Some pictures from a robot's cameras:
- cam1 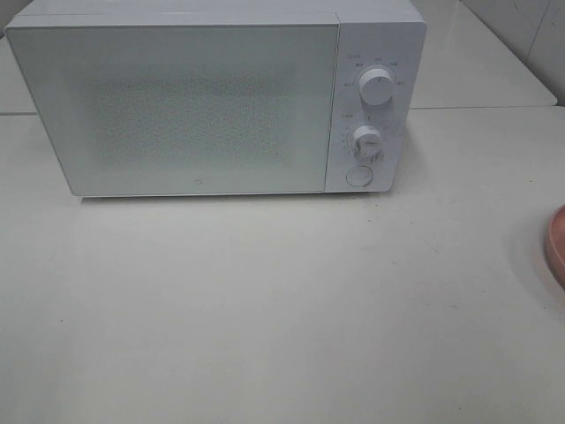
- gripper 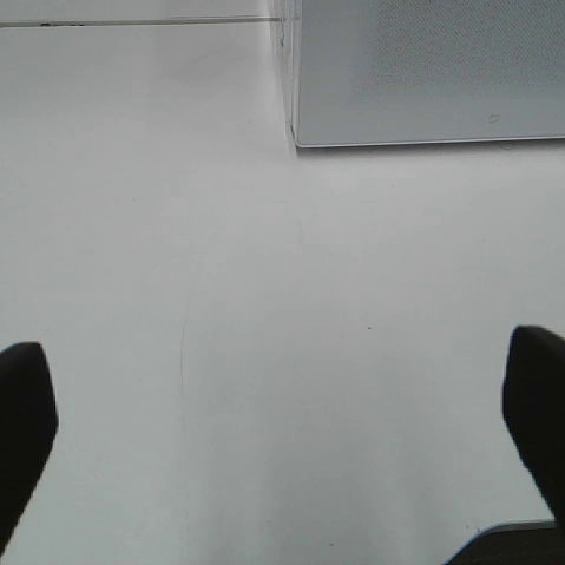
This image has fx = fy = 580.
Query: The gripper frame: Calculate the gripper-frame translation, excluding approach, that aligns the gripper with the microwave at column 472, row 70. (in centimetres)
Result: right by 16.2cm, up by 4.5cm
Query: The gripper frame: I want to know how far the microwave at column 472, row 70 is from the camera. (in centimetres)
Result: 47.9cm
